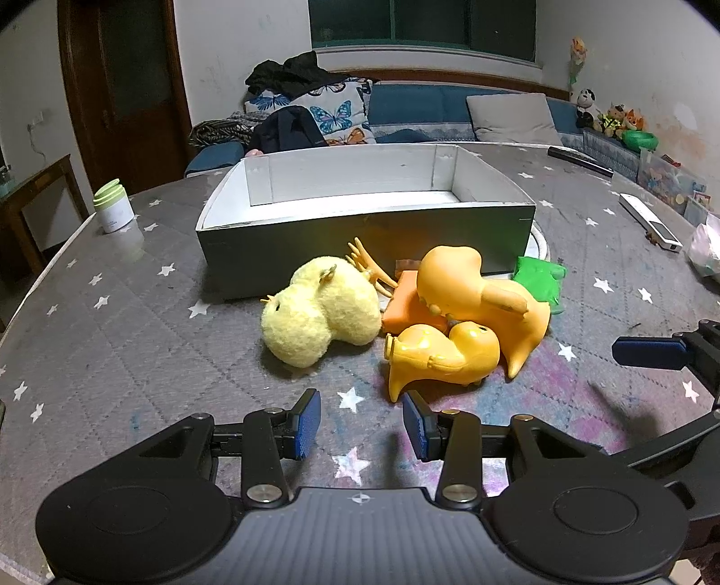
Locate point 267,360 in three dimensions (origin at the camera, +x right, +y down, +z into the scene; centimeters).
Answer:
(-6.6, 3.1, 22.7)

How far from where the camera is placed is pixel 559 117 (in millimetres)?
1753

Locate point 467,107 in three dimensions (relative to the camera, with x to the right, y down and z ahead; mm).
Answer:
(658, -1310, 1720)

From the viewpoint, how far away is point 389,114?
1.671 m

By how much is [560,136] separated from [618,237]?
6.914 feet

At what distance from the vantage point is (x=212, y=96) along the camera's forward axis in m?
1.520

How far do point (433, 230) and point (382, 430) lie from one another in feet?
0.504

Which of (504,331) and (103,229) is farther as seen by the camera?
(103,229)

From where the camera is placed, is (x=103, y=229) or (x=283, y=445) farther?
(x=103, y=229)

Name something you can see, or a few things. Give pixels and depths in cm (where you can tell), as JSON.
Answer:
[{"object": "large orange rubber duck", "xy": [477, 293], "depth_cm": 19.1}, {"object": "green lid", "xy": [109, 191], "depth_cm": 39.7}, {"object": "small orange duck", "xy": [441, 356], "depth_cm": 18.0}, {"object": "grey box", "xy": [285, 254], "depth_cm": 24.6}, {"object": "white remote", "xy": [650, 221]}, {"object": "fluffy yellow plush chick", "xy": [315, 315], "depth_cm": 20.2}]

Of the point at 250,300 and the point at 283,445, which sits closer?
the point at 283,445

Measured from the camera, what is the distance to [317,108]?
140.2cm

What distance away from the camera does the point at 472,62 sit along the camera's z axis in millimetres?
1988

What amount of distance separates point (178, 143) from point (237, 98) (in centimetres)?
53.6

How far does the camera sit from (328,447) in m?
0.179

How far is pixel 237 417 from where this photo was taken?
194mm

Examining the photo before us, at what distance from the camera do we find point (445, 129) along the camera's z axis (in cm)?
175.5

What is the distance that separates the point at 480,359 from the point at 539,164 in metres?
0.565
